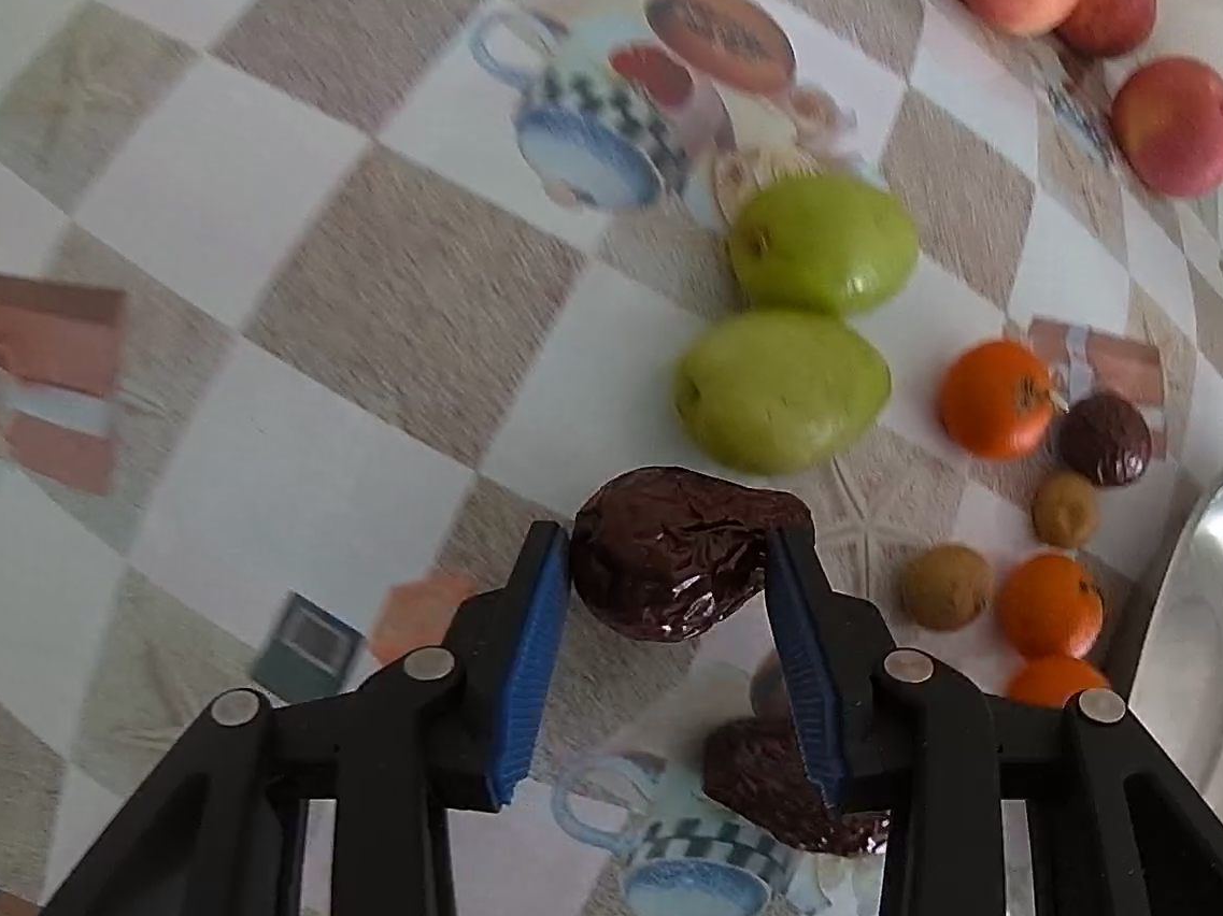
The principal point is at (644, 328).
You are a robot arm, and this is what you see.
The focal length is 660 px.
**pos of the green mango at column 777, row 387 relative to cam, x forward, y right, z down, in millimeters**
[132, 24, 5]

